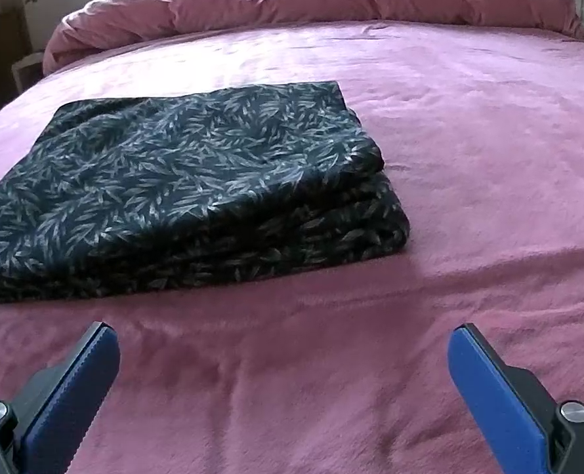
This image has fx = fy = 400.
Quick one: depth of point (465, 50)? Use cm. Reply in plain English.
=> The camera sees point (465, 50) at a depth of 67.4cm.
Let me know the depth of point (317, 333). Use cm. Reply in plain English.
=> Relative to the camera, point (317, 333) sits at a depth of 21.9cm.
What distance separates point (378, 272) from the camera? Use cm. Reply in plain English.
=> Point (378, 272) appears at a camera distance of 24.3cm.
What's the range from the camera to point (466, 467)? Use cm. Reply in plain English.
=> Relative to the camera, point (466, 467) sits at a depth of 14.2cm.
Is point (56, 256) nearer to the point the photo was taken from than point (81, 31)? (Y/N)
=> Y
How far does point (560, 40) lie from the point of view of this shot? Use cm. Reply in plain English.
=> The photo places point (560, 40) at a depth of 84.1cm.
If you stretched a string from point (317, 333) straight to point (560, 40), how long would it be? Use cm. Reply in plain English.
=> The distance from point (317, 333) to point (560, 40) is 110.5cm.
